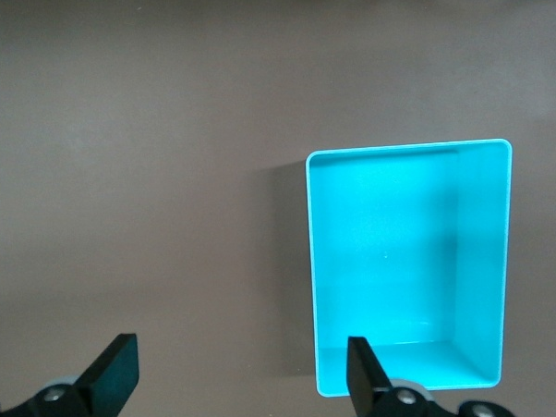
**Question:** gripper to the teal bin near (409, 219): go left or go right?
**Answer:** To grasp the teal bin, the jaws have to slide right.

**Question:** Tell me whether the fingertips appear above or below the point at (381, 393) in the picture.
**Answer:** In the picture, the fingertips are above the point at (381, 393).

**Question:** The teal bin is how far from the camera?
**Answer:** The distance from the camera to the teal bin is 52.6 cm.

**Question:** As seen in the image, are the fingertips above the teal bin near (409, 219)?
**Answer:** No.

